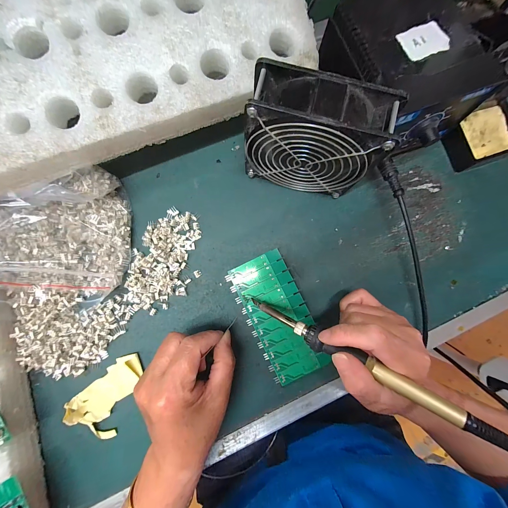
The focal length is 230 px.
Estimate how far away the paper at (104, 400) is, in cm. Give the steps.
Opposite edges: (135, 352), (98, 438)
Real size: about 9.8 cm
Size in pixels = sqrt((135 - 98)^2 + (438 - 352)^2) = 94 px
Depth = focal length * real size / size in pixels = 230 * 9.8 / 94 = 24.0 cm
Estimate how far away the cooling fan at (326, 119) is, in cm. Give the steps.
Opposite edges: (244, 107), (398, 142)
Real size: about 15.4 cm
Size in pixels = sqrt((398 - 244)^2 + (142 - 107)^2) = 158 px
Depth = focal length * real size / size in pixels = 230 * 15.4 / 158 = 22.4 cm
